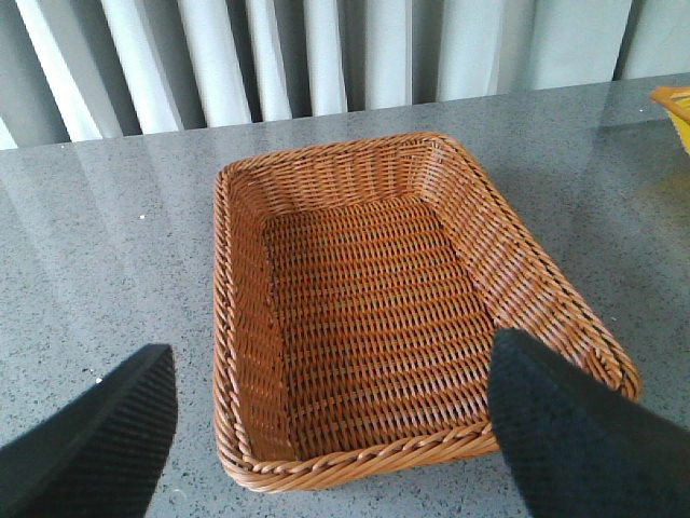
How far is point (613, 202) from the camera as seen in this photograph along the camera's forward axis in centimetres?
54.4

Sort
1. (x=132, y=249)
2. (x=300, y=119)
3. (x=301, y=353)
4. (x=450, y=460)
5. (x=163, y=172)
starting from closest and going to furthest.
(x=450, y=460)
(x=301, y=353)
(x=132, y=249)
(x=163, y=172)
(x=300, y=119)

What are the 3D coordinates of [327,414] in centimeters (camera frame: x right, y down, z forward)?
(-1.2, 12.0, 35.4)

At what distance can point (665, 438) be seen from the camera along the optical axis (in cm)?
6.9

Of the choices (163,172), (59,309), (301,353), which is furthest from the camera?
(163,172)

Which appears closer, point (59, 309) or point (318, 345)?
point (318, 345)

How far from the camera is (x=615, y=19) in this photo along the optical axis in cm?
70.5

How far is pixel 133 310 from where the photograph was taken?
1.500ft

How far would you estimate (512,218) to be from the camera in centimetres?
42.3

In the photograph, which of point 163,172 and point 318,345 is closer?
point 318,345

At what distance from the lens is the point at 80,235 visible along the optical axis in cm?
54.6

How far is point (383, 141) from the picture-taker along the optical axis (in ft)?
1.748

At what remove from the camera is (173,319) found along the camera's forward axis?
44.5 centimetres

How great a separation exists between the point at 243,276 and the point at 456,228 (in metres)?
0.200

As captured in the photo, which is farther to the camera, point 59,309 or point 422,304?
point 59,309

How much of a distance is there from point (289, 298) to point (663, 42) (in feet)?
2.158

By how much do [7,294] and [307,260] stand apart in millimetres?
274

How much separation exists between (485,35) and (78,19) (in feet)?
1.651

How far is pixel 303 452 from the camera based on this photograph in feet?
1.091

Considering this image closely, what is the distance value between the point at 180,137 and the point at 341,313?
1.317 feet

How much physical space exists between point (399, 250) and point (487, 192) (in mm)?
92

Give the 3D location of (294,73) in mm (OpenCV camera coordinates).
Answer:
(-68, -216, 710)

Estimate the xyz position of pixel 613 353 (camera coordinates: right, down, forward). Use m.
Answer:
(0.160, 0.070, 0.317)
